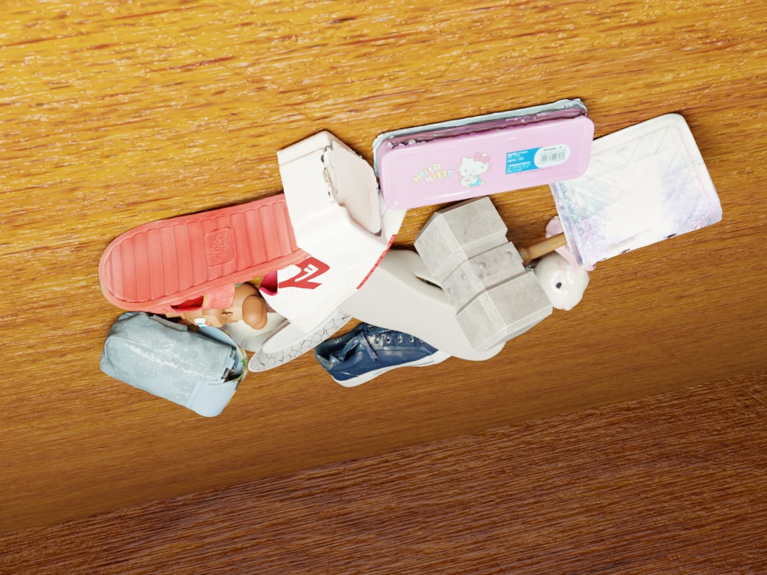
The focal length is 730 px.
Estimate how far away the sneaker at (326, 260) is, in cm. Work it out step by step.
Edge pixels: (374, 186), (283, 316)
True span parallel to the image plane: about 17.7 cm
Span in pixels = sqrt((374 - 283)^2 + (316 - 186)^2) = 159 px
Distance = focal length * true span / span in pixels = 730 * 17.7 / 159 = 81.3 cm
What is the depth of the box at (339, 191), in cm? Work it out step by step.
Edge pixels: (318, 132), (348, 266)
True span parallel to the image plane: about 12.8 cm
Span in pixels = sqrt((348 - 318)^2 + (266 - 132)^2) = 137 px
Distance = focal length * true span / span in pixels = 730 * 12.8 / 137 = 68.2 cm
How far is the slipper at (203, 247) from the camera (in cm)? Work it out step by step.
Edge pixels: (99, 284), (295, 241)
True span parallel to the image plane: about 20.8 cm
Span in pixels = sqrt((295 - 99)^2 + (284 - 241)^2) = 201 px
Distance = focal length * true span / span in pixels = 730 * 20.8 / 201 = 75.5 cm
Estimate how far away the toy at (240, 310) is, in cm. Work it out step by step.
Edge pixels: (186, 322), (257, 288)
True span parallel to the image plane: about 10.3 cm
Span in pixels = sqrt((257 - 186)^2 + (322 - 288)^2) = 79 px
Distance = focal length * true span / span in pixels = 730 * 10.3 / 79 = 95.2 cm
